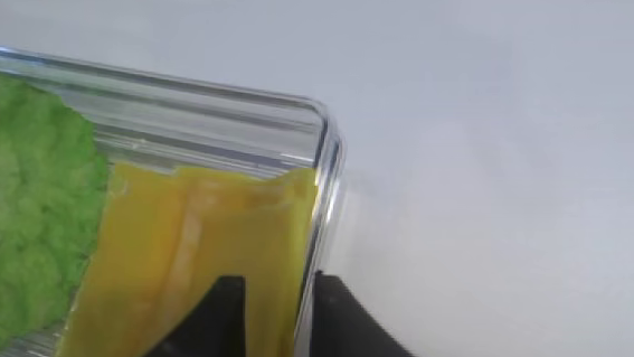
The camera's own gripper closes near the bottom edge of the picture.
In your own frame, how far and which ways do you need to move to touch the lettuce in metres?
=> left: 0.109, up: 0.003, forward: 0.120
